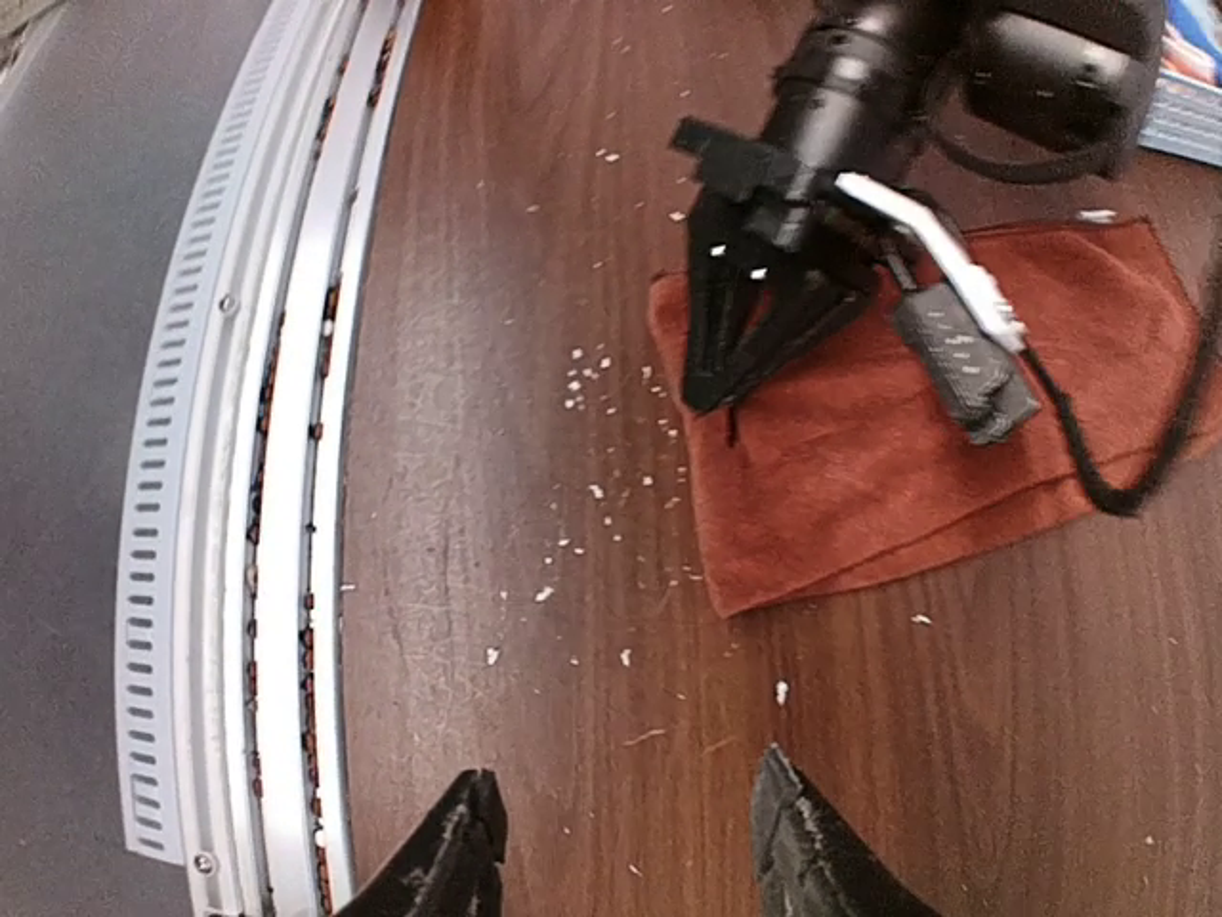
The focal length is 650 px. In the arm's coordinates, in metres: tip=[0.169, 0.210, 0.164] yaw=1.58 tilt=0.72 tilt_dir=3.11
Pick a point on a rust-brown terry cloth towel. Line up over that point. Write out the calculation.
Rust-brown terry cloth towel: pixel (850, 486)
Going straight down, the gripper lands at: (618, 713)
Offset right in the image ≈ 0.099 m
Offset up in the image ≈ 0.088 m
Image right, in the arm's axes = (cos(yaw), sin(yaw)) = (cos(1.58), sin(1.58)) = (-0.009, 1.000)
Image up, in the arm's axes = (-sin(yaw), cos(yaw)) = (-1.000, -0.009)
Move = offset right * image right + offset up * image up = 0.099 * (-0.009, 1.000) + 0.088 * (-1.000, -0.009) = (-0.089, 0.098) m
Goal = tip + move = (0.169, 0.210) + (-0.089, 0.098) = (0.080, 0.308) m
Distance to move = sqrt((-0.089)^2 + 0.098^2) = 0.132 m
Already lined up (within 0.02 m)? 0.132 >= 0.02, so no
